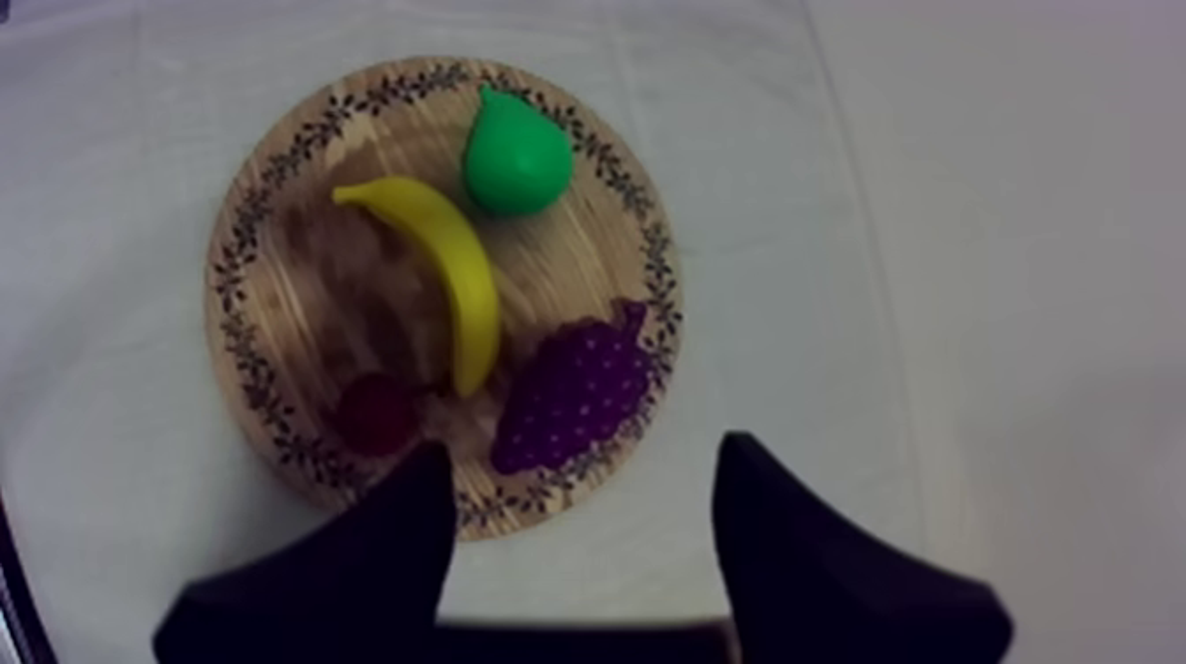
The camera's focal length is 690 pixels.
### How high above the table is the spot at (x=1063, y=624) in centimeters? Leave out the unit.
13.7

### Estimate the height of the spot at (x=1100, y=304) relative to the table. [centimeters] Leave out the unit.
18.3

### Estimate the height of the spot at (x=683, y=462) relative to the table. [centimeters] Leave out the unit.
0.0

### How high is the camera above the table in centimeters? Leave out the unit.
42.0

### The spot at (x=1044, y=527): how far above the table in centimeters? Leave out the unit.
11.8

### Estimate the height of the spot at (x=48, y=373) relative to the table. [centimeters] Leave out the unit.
0.0

